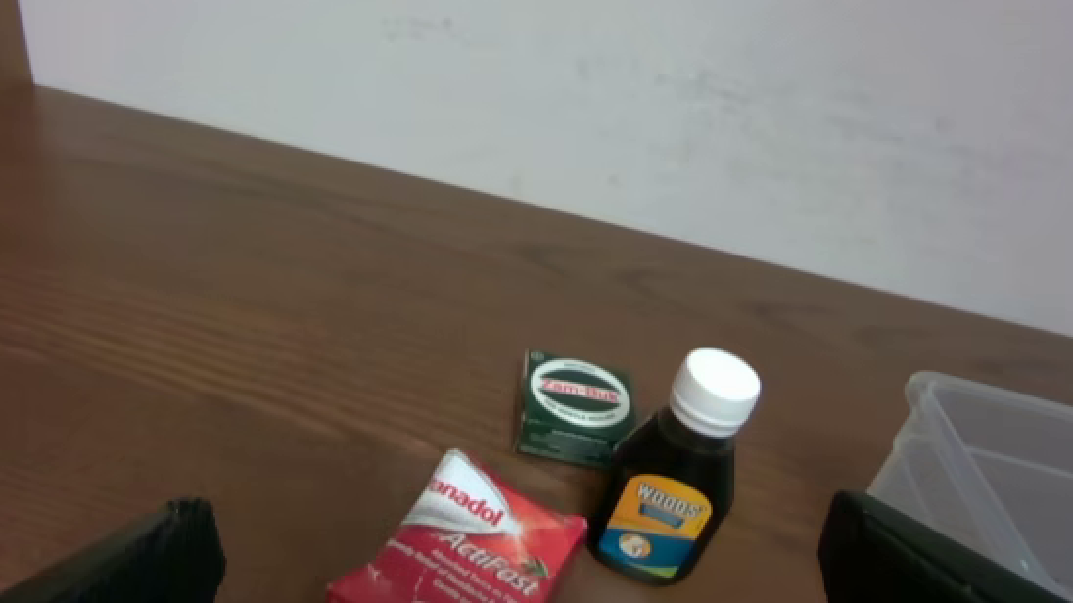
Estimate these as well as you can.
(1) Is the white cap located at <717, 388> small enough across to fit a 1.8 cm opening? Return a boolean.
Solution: False
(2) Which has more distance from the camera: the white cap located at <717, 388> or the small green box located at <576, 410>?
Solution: The small green box
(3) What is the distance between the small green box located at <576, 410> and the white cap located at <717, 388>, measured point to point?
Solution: Roughly 11.5 cm
